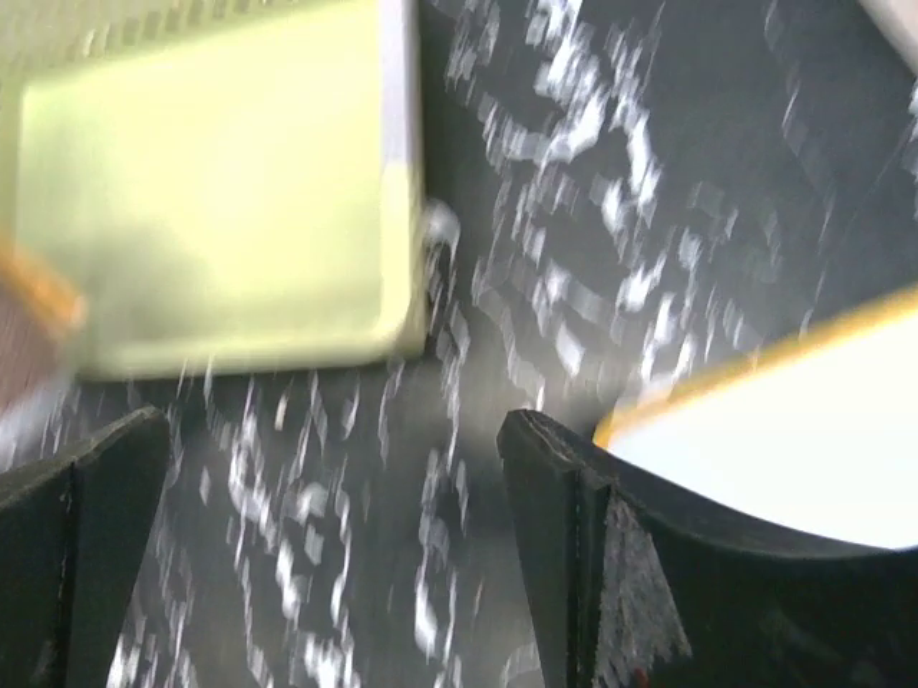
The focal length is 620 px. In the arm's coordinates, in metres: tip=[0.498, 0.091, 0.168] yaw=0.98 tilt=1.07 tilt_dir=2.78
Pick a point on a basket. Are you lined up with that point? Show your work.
Basket: pixel (175, 139)
Where the gripper would land if lowered straight down: (466, 431)
Gap right in the image: about -0.163 m
Gap up in the image: about 0.169 m
Image right, in the arm's axes = (cos(yaw), sin(yaw)) = (cos(0.98), sin(0.98)) = (0.557, 0.830)
Image up, in the arm's axes = (-sin(yaw), cos(yaw)) = (-0.830, 0.557)
Move = gap right * image right + gap up * image up = -0.163 * (0.557, 0.830) + 0.169 * (-0.830, 0.557) = (-0.231, -0.041) m
New position = tip + move = (0.498, 0.091) + (-0.231, -0.041) = (0.267, 0.050) m
Length of the move = sqrt((-0.231)^2 + (-0.041)^2) = 0.235 m
Lined up (within 0.02 m)? 0.235 >= 0.02, so no
